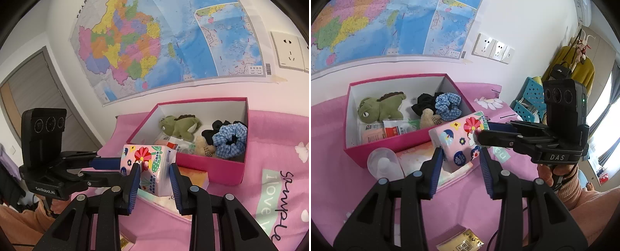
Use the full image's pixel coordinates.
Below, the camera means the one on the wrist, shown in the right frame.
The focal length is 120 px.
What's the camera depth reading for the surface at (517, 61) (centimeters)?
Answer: 52.2 centimetres
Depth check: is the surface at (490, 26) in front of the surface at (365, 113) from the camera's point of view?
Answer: no
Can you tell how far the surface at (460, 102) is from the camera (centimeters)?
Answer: 30.1 centimetres
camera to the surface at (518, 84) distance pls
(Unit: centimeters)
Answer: 71.8 centimetres
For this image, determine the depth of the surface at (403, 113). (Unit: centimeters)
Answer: 29.0 centimetres
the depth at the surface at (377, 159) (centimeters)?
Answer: 11.0 centimetres
